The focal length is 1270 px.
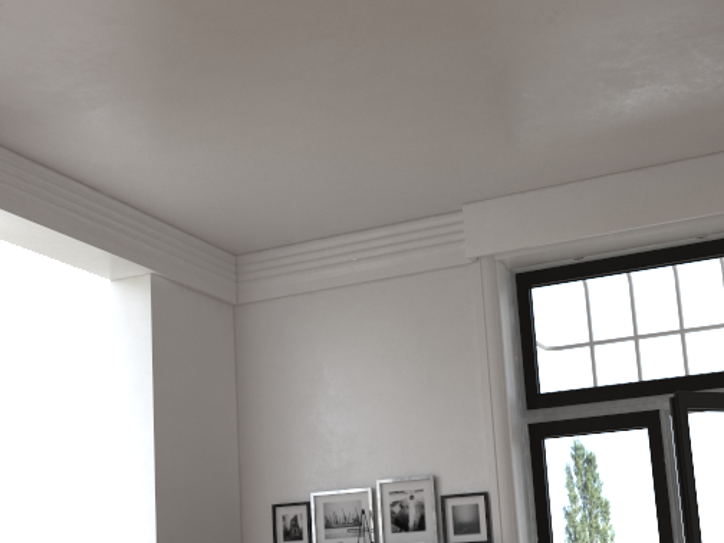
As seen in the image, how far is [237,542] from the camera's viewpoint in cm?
809

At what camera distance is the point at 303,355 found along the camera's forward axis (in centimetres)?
825

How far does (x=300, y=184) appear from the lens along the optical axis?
735cm

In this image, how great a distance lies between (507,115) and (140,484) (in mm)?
2971

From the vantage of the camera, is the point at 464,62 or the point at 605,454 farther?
the point at 605,454

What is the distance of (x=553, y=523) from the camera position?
764cm

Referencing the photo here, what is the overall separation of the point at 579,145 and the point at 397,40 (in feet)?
5.77

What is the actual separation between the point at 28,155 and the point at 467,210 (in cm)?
270

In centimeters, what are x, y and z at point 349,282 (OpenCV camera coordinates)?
(-8, 7, 820)

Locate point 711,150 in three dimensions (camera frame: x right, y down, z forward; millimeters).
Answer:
(1894, -653, 7276)

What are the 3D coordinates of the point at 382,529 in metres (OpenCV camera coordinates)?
(0.13, 1.57, 7.73)

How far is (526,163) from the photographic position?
23.8 feet

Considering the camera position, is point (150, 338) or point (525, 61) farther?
point (150, 338)

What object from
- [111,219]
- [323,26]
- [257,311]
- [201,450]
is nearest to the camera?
[323,26]

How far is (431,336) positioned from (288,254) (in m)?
1.17

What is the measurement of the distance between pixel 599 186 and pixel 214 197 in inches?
87.2

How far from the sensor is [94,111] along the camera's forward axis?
6.13 meters

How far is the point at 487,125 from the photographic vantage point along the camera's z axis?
263 inches

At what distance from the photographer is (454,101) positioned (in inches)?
250

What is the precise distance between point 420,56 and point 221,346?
3.11 metres

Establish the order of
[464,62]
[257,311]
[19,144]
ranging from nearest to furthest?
1. [464,62]
2. [19,144]
3. [257,311]

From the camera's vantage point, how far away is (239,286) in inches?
336

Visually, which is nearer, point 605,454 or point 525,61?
point 525,61
